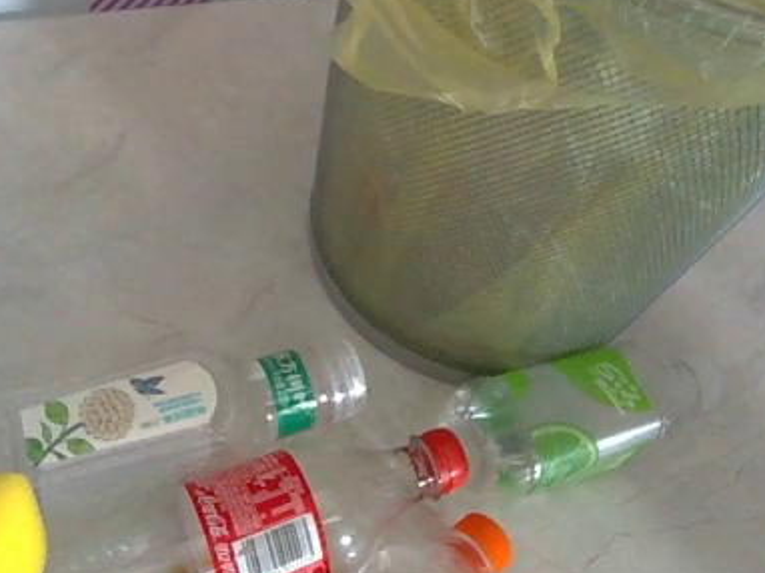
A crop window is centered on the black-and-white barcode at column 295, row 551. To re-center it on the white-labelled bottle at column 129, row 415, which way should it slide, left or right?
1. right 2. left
2
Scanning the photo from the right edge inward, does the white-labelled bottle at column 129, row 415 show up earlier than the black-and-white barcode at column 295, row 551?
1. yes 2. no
2
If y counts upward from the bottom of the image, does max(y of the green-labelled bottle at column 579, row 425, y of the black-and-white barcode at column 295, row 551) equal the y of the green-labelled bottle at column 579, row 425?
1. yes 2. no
1
